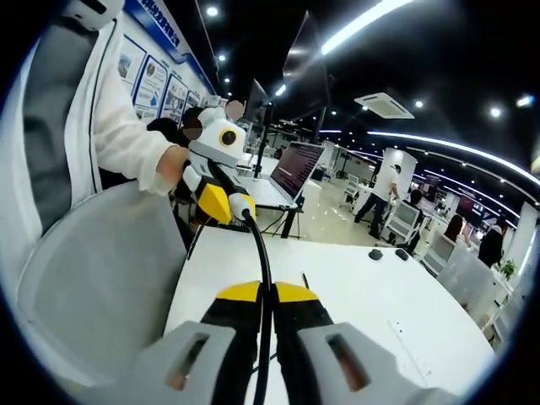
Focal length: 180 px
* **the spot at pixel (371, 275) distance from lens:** 0.58 m
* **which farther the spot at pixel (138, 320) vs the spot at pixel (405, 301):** The spot at pixel (405, 301)
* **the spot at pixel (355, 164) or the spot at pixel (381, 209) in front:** The spot at pixel (381, 209)
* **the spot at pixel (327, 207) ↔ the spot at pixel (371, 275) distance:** 3.88 m
